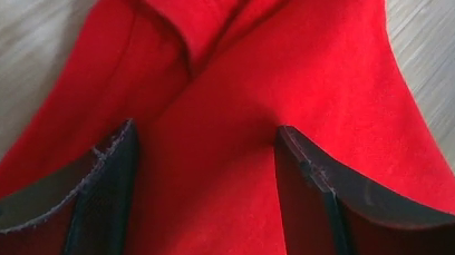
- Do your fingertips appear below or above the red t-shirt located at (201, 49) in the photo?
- Below
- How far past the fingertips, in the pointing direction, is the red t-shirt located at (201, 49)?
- Roughly 1.9 cm
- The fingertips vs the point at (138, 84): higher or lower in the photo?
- Lower
